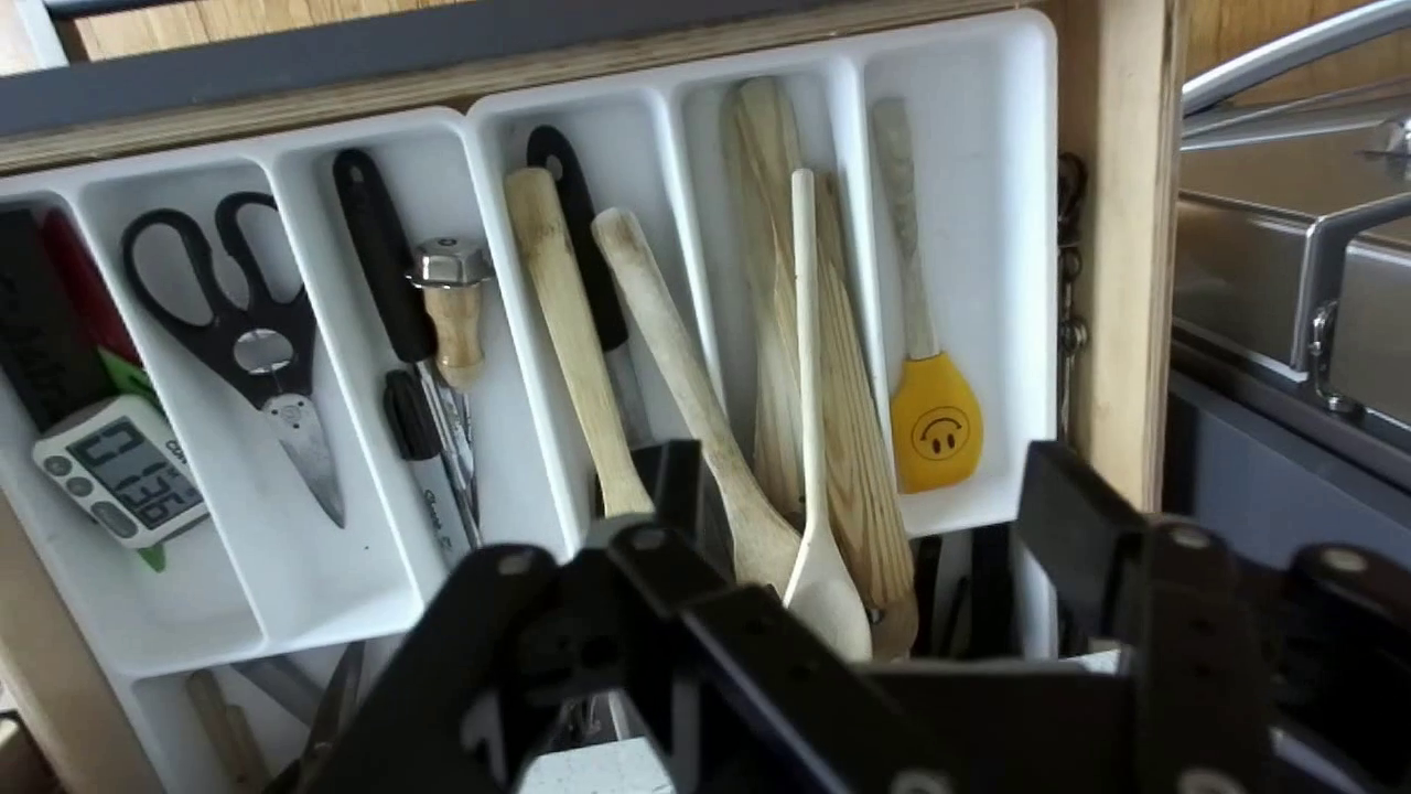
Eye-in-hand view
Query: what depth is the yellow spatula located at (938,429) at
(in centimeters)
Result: 49.0 cm.
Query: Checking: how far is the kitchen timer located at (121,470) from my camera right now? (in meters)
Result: 0.447 m.
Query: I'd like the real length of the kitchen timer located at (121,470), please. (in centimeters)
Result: 8.7 cm.
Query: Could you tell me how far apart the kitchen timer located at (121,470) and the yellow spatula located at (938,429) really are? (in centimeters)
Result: 46.6 cm.
